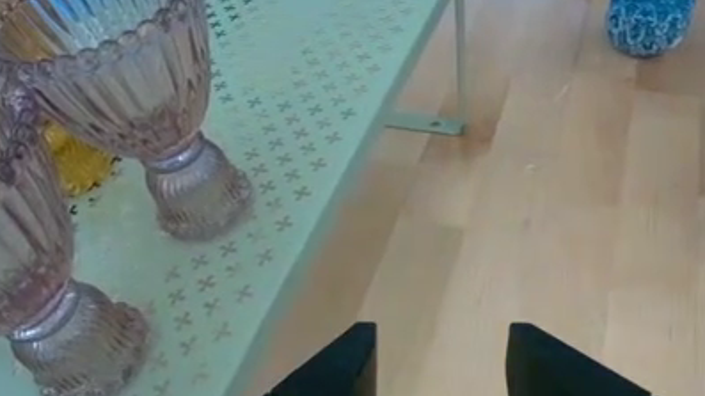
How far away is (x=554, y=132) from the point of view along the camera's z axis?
421mm

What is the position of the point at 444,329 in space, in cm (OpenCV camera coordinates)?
(5.5, 7.7, 33.1)

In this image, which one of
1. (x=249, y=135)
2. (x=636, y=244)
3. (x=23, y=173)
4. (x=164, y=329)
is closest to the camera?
(x=23, y=173)

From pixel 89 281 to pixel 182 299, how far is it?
0.04m

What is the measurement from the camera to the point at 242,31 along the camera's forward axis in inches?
12.76

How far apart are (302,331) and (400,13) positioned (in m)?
0.19

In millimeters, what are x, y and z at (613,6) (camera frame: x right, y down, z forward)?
(210, -154, 462)

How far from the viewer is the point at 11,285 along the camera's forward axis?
14.6 centimetres

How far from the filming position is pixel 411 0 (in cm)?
31.3

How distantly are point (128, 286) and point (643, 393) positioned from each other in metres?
0.19

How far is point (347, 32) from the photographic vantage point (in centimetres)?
30.4

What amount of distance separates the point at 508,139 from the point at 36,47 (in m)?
0.32

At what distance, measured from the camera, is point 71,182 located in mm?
259

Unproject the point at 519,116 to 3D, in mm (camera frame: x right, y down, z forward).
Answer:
(128, -62, 440)

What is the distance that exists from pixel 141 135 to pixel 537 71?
37.0 centimetres

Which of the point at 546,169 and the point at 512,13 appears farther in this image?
the point at 512,13

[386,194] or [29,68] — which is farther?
[386,194]

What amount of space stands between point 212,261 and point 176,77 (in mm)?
73

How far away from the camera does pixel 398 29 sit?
0.30m

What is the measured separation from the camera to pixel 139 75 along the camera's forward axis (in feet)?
0.54

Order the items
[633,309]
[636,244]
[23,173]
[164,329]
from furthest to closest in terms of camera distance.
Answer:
[636,244], [633,309], [164,329], [23,173]

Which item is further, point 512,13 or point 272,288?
point 512,13

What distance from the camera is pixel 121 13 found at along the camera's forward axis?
0.21 m
